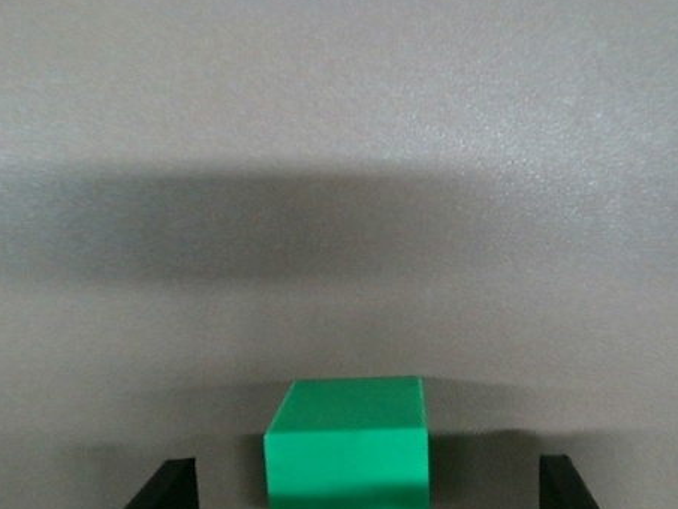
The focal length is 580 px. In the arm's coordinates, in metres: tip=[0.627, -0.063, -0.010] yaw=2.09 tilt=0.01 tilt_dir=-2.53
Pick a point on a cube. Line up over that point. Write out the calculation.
Cube: pixel (347, 493)
Where the gripper would land: (369, 467)
Error right in the picture ≈ -0.002 m
Error up in the picture ≈ 0.014 m, after correcting for the viewing angle (in raw pixels, the point is below the landing spot)
Picture right, in the arm's axes = (cos(yaw), sin(yaw)) = (cos(2.09), sin(2.09)) = (-0.496, 0.868)
Picture up, in the arm's axes = (-sin(yaw), cos(yaw)) = (-0.868, -0.496)
Move = error right * picture right + error up * picture up = -0.002 * (-0.496, 0.868) + 0.014 * (-0.868, -0.496) = (-0.011, -0.009) m
Target = tip + move = (0.627, -0.063) + (-0.011, -0.009) = (0.616, -0.072) m
Distance to move = sqrt((-0.011)^2 + (-0.009)^2) = 0.014 m
Lined up before the move (within 0.02 m)? 0.014 < 0.02, so yes
